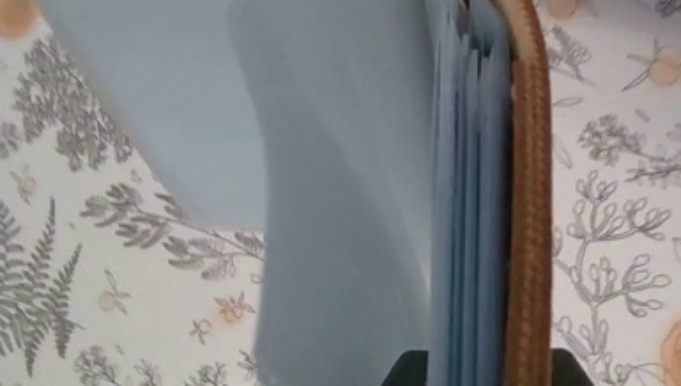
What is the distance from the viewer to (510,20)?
0.247 feet

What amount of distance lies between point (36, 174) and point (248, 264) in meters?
0.125

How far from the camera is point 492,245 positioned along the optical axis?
73 millimetres

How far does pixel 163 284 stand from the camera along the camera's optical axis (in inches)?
13.71

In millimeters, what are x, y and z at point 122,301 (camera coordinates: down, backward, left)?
(46, -357, 91)

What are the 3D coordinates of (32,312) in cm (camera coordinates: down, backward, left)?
(5.2, -37.9, 13.6)

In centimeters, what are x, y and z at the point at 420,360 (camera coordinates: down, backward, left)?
(1.9, -8.8, -0.9)

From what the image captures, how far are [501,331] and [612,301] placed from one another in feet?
0.679

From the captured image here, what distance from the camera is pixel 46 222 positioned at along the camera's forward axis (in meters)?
0.382

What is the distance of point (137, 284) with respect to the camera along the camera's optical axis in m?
0.354

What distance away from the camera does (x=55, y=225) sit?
1.243ft

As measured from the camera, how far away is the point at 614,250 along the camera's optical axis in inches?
10.30

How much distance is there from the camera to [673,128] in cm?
25.5

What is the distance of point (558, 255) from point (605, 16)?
0.091 m

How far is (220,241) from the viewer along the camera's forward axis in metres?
0.338

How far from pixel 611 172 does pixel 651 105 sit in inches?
1.13
